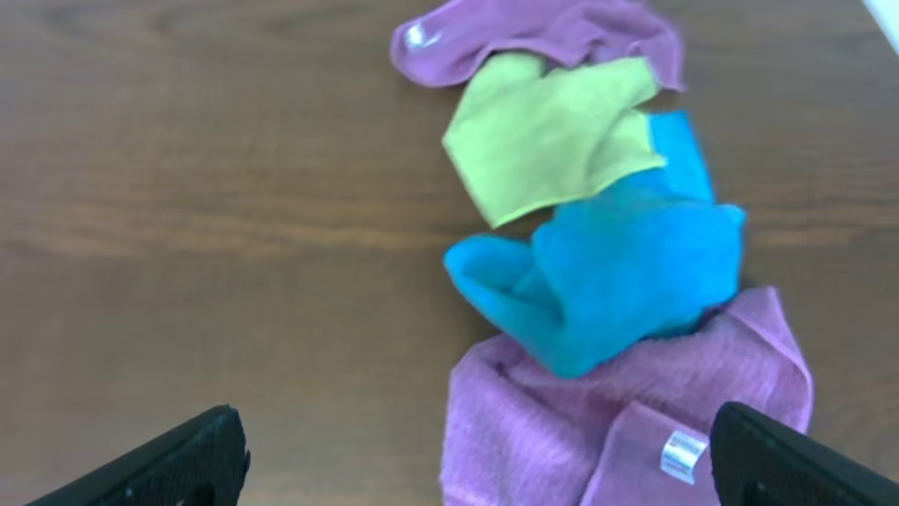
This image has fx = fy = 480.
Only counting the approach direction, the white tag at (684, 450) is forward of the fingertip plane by 159 mm.
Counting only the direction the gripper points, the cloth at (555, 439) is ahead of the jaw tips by 158 mm.
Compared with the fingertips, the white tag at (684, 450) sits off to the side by 136 mm to the right.
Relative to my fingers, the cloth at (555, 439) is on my right.
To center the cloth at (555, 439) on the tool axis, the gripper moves 53 mm to the right and 155 mm down.
